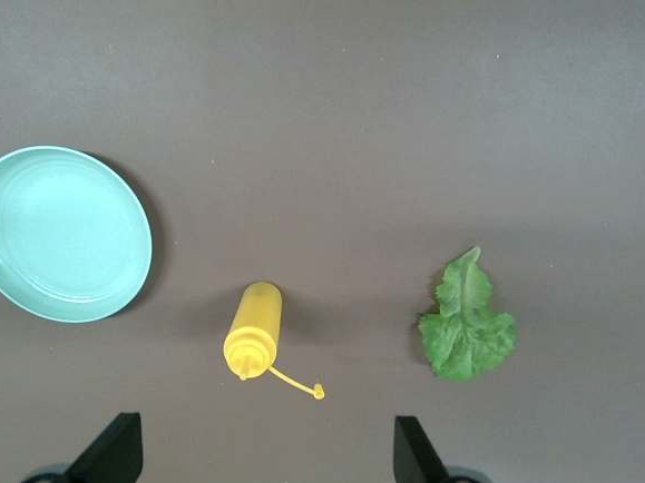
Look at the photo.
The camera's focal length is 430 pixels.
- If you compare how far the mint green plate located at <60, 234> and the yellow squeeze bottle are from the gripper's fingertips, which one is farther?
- The mint green plate.
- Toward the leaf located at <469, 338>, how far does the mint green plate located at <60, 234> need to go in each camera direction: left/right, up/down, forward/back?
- Right 479 mm, down 125 mm, forward 38 mm.
